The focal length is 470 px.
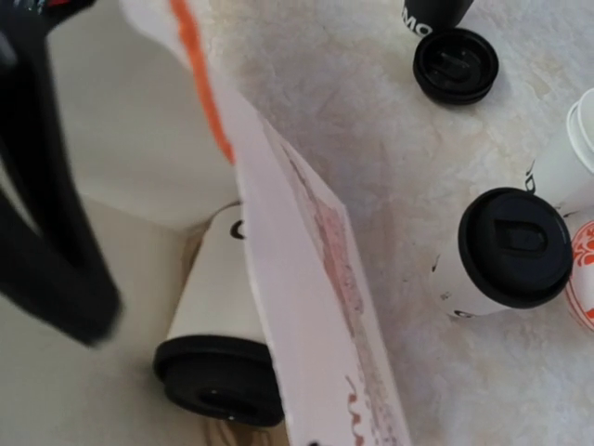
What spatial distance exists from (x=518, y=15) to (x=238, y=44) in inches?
14.71

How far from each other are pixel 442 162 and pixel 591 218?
17.5 centimetres

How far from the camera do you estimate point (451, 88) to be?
47.6 cm

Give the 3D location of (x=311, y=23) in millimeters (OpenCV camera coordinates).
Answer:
(22, -231, 524)

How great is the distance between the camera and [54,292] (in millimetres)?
86

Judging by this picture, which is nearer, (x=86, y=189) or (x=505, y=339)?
(x=86, y=189)

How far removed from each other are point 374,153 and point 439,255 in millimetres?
125

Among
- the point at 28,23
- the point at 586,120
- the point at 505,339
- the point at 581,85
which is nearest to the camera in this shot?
the point at 28,23

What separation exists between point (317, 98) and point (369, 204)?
0.423ft

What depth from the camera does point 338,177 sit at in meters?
0.45

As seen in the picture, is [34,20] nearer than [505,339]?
Yes

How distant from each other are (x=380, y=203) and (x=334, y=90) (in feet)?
0.45

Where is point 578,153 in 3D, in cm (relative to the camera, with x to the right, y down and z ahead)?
(23.4, -5.7, 35.0)

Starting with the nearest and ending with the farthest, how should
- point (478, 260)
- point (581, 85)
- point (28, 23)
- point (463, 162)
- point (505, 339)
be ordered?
1. point (28, 23)
2. point (478, 260)
3. point (505, 339)
4. point (463, 162)
5. point (581, 85)

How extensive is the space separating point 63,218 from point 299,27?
47.8cm

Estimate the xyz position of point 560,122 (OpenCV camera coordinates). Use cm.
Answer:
(31.0, -11.7, 49.9)

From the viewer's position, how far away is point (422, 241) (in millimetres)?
430

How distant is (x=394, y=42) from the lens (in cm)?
52.2

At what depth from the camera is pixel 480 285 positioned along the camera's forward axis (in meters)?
0.30

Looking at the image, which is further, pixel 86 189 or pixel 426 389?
pixel 426 389

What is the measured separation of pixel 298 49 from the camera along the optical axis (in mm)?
507

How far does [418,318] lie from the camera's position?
40.2 centimetres

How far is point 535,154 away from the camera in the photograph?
1.571 feet
